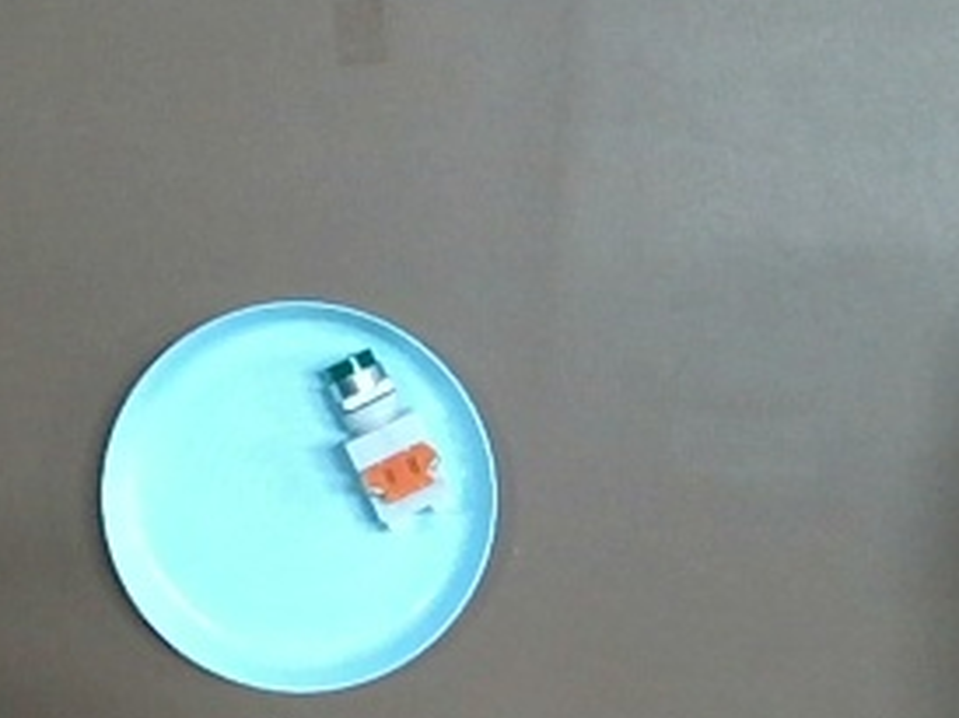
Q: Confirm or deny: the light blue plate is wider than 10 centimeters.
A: yep
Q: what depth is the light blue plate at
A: 64.6 centimeters
